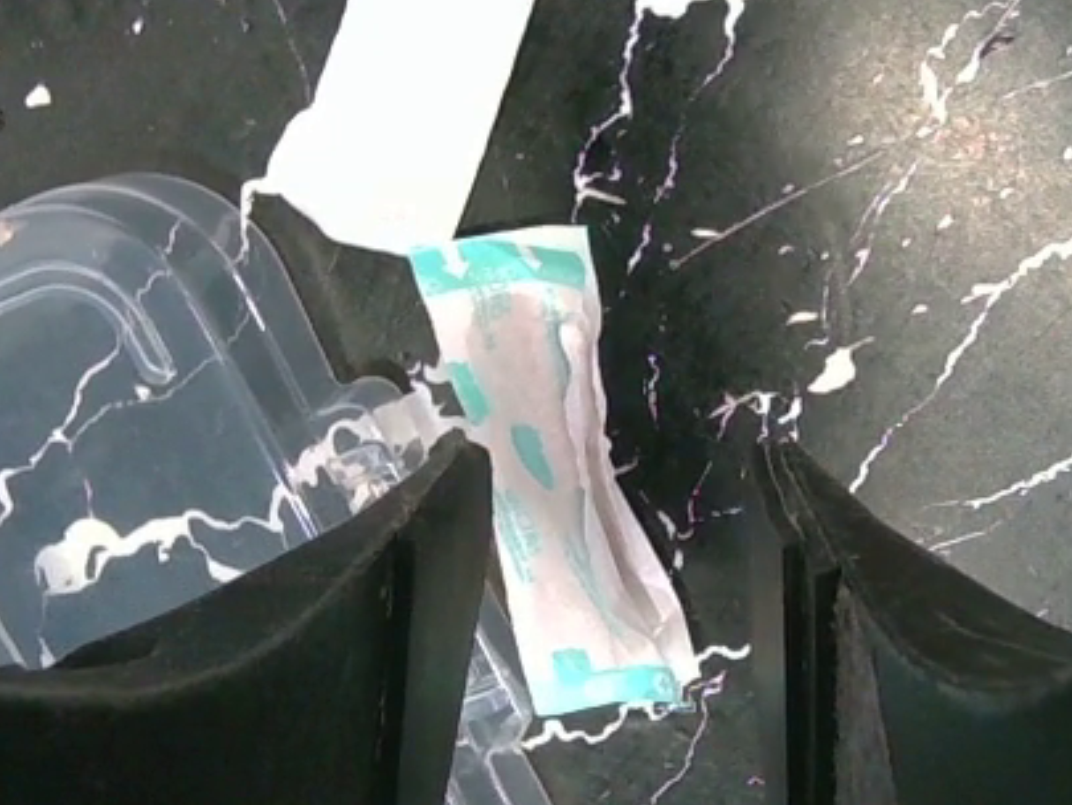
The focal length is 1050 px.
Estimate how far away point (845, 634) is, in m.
0.079
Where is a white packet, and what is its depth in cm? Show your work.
Location: (514, 297)
Edge pixels: (495, 237), (617, 703)
Span in pixels = sqrt((617 - 495)**2 + (703 - 237)**2) = 482 px
Physical span ~ 8.9 cm
Depth = focal length * physical span / span in pixels = 1050 * 8.9 / 482 = 19.4 cm
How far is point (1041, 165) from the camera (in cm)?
16.6
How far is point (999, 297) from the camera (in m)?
0.171
